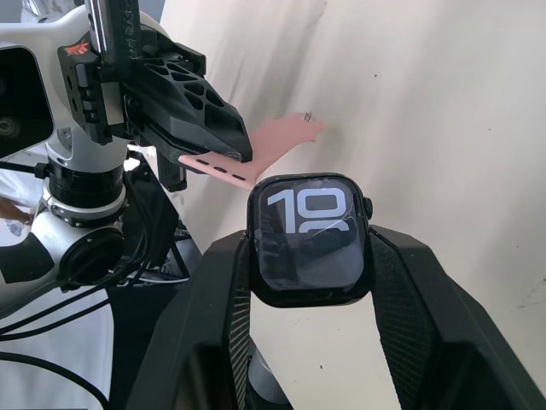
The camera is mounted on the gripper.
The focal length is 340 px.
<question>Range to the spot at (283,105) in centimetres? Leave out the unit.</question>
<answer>25.0</answer>
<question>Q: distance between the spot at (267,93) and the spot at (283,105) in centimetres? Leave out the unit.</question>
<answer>3.0</answer>
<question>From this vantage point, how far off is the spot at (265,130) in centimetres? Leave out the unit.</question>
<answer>14.1</answer>
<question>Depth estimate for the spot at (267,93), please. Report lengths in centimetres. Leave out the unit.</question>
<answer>27.3</answer>
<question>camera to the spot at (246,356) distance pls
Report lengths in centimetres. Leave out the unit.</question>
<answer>7.8</answer>
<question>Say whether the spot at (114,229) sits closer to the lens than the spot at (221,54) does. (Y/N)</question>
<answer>Y</answer>
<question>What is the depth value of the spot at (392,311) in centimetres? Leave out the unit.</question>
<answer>7.8</answer>
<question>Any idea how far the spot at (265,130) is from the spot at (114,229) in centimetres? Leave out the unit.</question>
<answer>22.5</answer>
